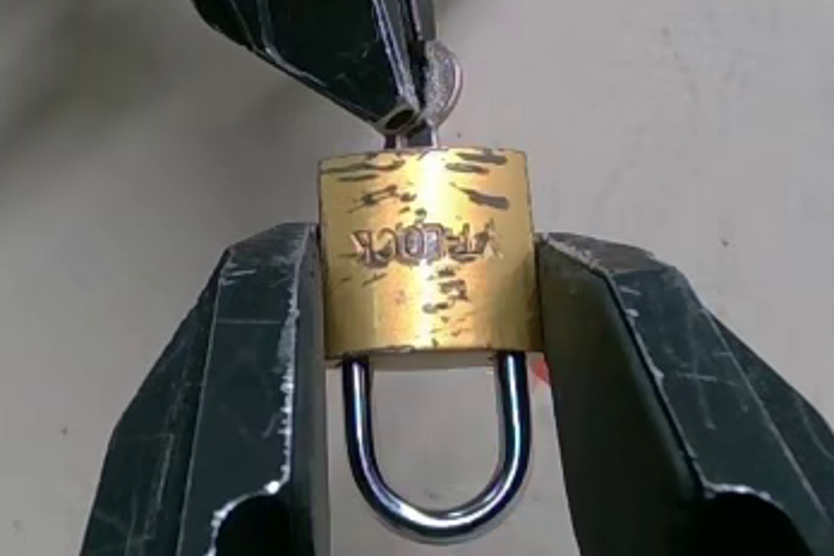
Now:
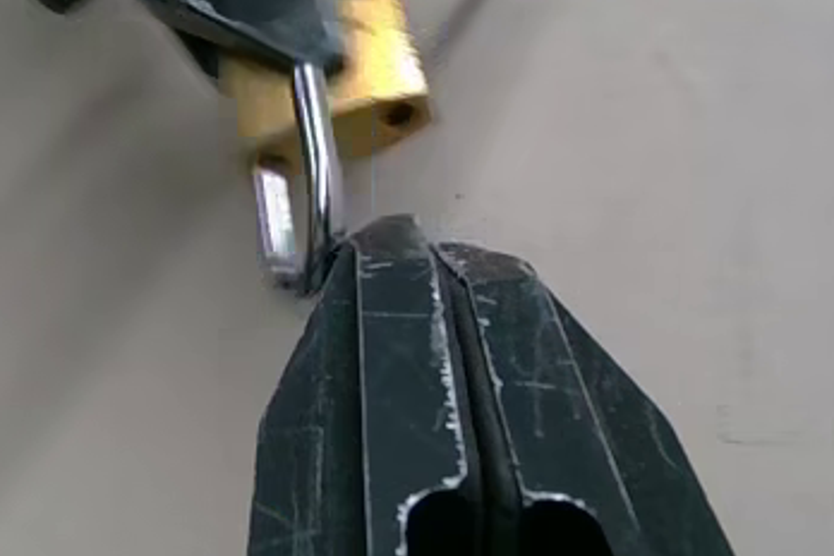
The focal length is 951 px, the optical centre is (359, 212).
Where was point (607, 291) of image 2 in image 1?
hidden
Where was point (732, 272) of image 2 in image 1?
[706, 254]
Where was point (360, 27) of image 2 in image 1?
moved
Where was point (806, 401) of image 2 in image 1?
hidden
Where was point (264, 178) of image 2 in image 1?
moved
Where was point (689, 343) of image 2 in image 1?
hidden
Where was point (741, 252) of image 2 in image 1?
[717, 237]
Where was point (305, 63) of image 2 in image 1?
moved
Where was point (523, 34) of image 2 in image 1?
out of view
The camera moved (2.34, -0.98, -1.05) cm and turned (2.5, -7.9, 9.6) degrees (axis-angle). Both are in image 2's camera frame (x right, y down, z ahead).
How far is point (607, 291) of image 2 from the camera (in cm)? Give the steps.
Same point in image 1: hidden, so can't triangulate
Estimated depth ≈ 20.0 cm
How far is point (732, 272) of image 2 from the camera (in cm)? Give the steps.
Same point in image 1: (706, 254)
Lens distortion: small
Corrected for the turn = (706, 254) rotated by (-2.5, 7.9, -9.6) degrees = (870, 226)
Shift in x = 870 - 732 = 138 px
Pixels from centre = 870 - 359 = 511 px
Depth = (focal length · move right - pixels from centre · move ahead) / shift = (951 · 2.34 - 511 · (-1.05)) / 138 = (2225.34 - (-536.55)) / 138 = 2761.89 / 138 = 20.0 cm
